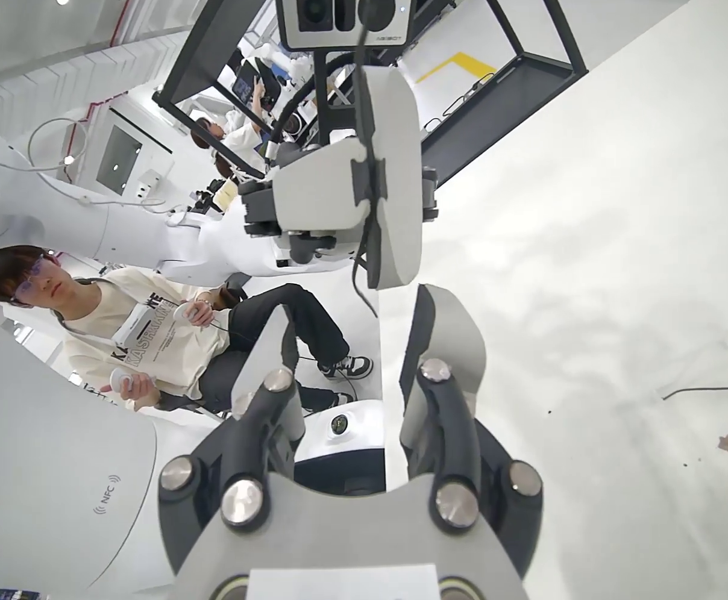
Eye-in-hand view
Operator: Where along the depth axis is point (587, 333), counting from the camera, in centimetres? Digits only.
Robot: 21.4
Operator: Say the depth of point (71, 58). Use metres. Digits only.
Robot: 2.275
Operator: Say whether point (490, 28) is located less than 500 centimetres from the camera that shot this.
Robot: Yes.
